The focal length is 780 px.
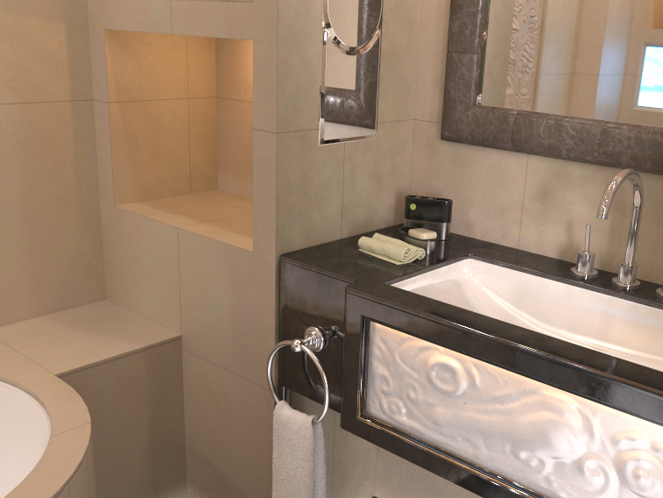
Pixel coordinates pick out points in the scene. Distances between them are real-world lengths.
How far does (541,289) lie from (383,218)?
0.51 metres

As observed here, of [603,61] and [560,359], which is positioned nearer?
[560,359]

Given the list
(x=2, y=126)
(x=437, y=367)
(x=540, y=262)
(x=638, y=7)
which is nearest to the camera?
(x=437, y=367)

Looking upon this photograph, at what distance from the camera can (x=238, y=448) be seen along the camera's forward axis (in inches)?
81.6

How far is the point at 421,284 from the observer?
1.76 m

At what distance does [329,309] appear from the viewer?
173 cm

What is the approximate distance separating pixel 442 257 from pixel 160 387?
873mm

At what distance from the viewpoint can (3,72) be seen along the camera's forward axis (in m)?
2.05

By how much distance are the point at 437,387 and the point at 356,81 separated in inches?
30.8

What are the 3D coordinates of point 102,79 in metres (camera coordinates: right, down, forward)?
(-0.63, -0.47, 2.19)

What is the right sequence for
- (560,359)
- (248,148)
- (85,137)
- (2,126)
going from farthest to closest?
(248,148) > (85,137) > (2,126) > (560,359)

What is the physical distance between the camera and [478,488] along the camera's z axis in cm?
147

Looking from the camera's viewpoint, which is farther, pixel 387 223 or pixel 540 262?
pixel 387 223

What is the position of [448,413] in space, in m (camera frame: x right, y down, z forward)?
(0.23, 0.32, 1.51)

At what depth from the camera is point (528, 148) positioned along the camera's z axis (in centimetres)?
183

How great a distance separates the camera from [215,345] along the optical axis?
2060 millimetres

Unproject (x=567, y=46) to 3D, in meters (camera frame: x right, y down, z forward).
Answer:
(0.53, -0.45, 1.73)

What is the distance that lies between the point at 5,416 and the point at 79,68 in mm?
951

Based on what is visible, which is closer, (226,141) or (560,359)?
(560,359)

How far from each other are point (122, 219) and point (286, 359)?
72 centimetres

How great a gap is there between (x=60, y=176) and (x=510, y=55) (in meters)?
1.27

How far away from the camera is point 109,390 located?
202 cm

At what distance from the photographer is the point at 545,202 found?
1.86 m
